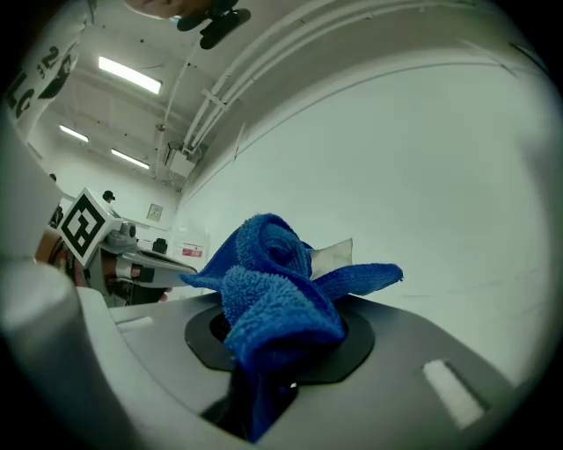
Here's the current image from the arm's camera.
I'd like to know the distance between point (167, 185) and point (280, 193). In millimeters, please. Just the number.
5041

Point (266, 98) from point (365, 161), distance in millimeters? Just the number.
1786

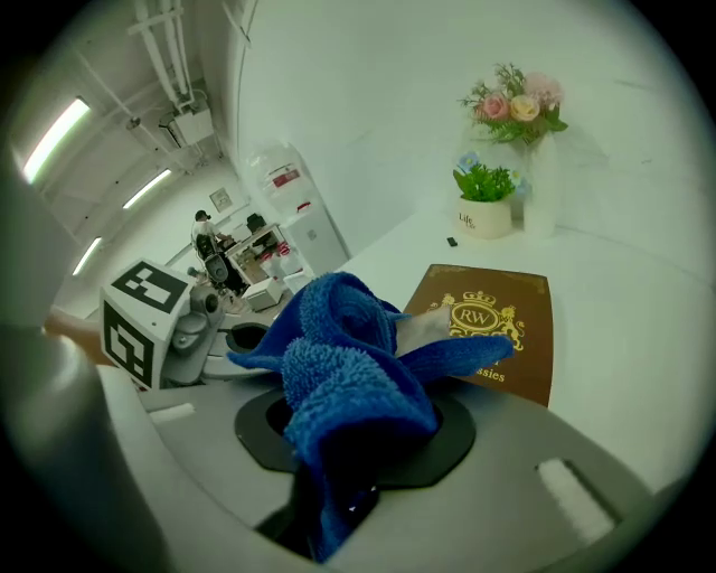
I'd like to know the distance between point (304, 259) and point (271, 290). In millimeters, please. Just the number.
1034

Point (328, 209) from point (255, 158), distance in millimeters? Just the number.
552

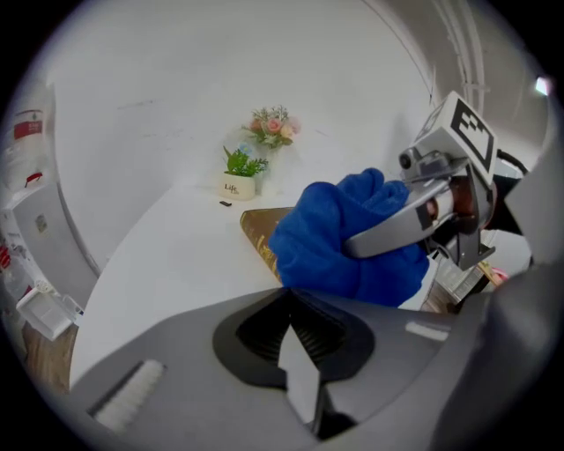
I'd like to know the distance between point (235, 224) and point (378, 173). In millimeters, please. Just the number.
268

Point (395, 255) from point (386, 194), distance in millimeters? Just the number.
52

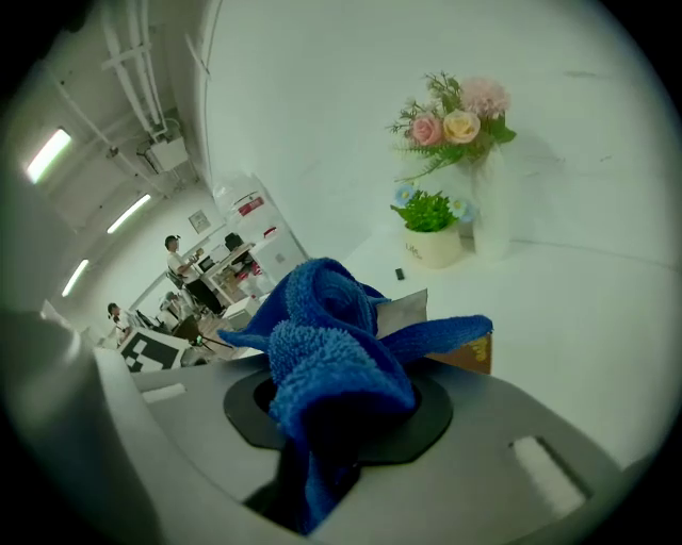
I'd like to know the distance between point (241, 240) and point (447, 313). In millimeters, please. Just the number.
4417

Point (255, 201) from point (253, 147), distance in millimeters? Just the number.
330

